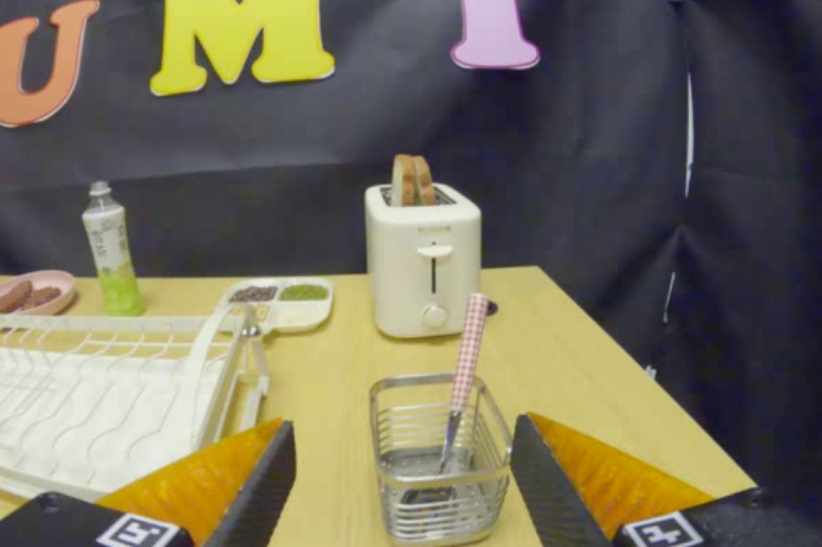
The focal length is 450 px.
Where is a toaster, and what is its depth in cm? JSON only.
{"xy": [424, 240], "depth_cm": 45.5}
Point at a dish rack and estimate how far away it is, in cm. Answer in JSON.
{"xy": [46, 403], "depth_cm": 28.9}
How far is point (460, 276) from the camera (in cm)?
47.4
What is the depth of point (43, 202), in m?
0.67
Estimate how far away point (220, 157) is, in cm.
72.1
